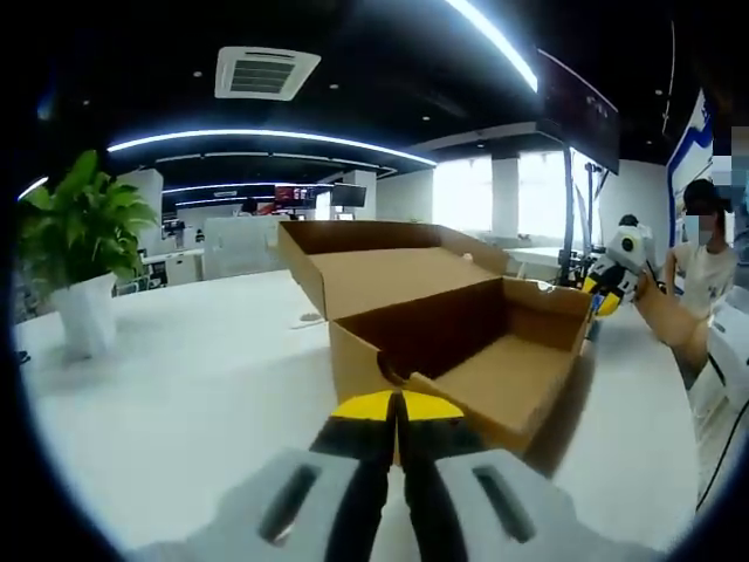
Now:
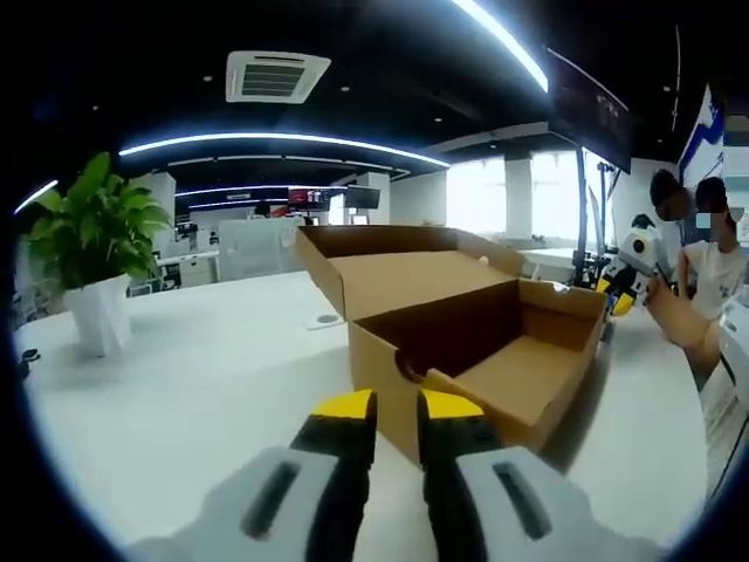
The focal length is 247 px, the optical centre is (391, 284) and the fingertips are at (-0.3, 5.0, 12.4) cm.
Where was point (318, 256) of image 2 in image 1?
[299, 254]
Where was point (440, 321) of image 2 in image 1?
[422, 320]
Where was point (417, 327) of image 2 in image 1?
[399, 325]
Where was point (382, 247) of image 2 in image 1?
[365, 244]
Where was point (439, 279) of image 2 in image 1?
[422, 276]
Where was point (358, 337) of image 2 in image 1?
[339, 338]
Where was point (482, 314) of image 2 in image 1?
[466, 313]
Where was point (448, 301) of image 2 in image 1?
[431, 299]
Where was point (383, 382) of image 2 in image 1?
[364, 383]
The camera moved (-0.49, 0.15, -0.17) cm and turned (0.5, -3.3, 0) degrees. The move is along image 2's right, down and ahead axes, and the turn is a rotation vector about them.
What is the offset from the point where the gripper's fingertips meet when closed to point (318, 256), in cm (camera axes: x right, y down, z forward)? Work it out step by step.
Match in image 1: (299, 254)
Lens distortion: small
With the camera's turn undone = (299, 254) rotated by (-0.5, 3.3, 0) degrees = (315, 257)
Parallax in x = 315 - 318 = -3 px, too small to triangulate
Estimated depth ≈ 22.7 cm
Right of the camera ≈ -6.9 cm
Down from the camera ≈ -2.7 cm
From the fingertips = (right, down, depth) - fingertips = (-6.9, -2.7, 22.7) - (-0.3, 5.0, 12.4) = (-6.6, -7.7, 10.3) cm
Is that point where the fingertips would close? no
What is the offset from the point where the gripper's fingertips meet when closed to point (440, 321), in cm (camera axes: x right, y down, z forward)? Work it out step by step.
Match in image 1: (422, 320)
Lens distortion: small
With the camera's turn undone = (422, 320) rotated by (-0.5, 3.3, 0) degrees = (437, 323)
Parallax in x = 437 - 440 = -3 px, too small to triangulate
Estimated depth ≈ 25.9 cm
Right of the camera ≈ 5.3 cm
Down from the camera ≈ 3.9 cm
From the fingertips = (right, down, depth) - fingertips = (5.3, 3.9, 25.9) - (-0.3, 5.0, 12.4) = (5.6, -1.1, 13.5) cm
Is that point where the fingertips would close? no
